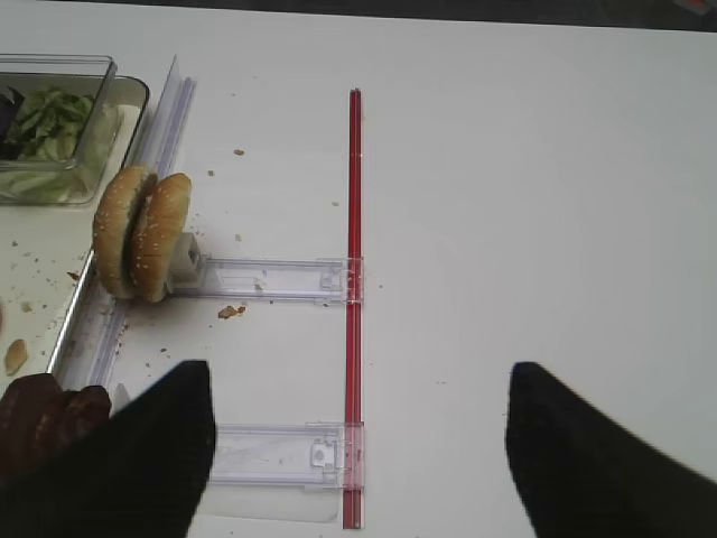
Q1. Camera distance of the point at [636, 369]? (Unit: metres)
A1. 0.373 m

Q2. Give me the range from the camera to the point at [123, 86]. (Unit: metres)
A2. 0.481 m

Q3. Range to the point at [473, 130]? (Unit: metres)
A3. 0.503 m

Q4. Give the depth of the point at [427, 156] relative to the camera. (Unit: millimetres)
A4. 483 mm

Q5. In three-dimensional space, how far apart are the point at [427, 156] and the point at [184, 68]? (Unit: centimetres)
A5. 25.9 cm

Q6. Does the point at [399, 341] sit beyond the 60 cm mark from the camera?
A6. nope

